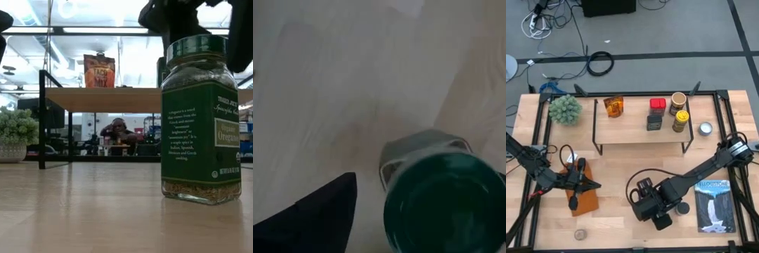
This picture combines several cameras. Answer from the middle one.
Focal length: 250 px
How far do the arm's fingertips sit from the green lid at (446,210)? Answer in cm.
Around 2.9 centimeters, I'd say.

